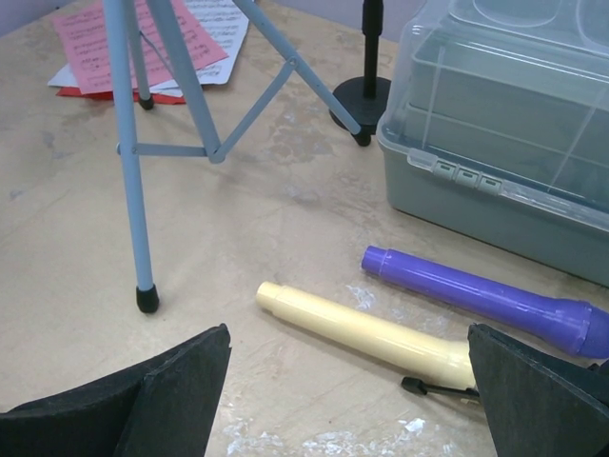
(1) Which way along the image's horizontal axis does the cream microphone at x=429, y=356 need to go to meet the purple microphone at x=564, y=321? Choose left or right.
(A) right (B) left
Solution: A
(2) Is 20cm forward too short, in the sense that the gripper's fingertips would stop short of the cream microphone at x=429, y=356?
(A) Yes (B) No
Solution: B
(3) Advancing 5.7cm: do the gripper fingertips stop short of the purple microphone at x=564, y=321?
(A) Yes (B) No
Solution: A
